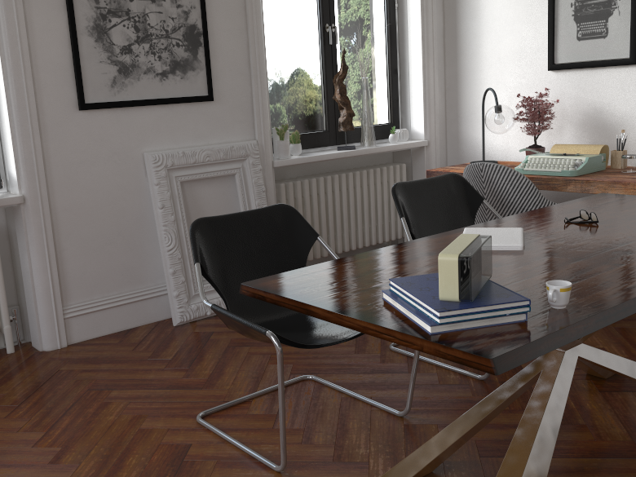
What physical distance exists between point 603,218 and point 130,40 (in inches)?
108

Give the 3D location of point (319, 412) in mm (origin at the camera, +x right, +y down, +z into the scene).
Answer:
(4, 749, 3125)

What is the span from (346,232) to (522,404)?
107 inches

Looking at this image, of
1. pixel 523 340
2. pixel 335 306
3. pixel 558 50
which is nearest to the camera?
pixel 523 340

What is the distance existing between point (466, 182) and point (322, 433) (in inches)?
67.8

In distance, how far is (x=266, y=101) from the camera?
190 inches

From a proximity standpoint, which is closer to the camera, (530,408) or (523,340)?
(523,340)

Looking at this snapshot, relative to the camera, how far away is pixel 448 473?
259cm

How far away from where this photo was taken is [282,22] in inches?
205

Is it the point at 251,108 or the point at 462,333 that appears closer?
the point at 462,333

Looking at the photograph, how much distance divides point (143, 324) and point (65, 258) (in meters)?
0.67

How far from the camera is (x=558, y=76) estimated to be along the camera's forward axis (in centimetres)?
519

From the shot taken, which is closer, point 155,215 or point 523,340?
point 523,340

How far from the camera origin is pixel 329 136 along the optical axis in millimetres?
5581

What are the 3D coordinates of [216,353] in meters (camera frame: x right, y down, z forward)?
(-0.55, 0.62, 3.89)

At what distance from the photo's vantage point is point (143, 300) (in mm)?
4428

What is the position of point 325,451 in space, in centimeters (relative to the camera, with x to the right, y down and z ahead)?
(3, 82, 278)

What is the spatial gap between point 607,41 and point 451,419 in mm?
3086

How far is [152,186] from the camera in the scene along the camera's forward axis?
4.32m

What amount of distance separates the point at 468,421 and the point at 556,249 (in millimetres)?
689

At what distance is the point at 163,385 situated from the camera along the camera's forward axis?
3497 mm

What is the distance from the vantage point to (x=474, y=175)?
168 inches

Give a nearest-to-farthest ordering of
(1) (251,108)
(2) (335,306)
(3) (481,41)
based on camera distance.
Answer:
(2) (335,306), (1) (251,108), (3) (481,41)
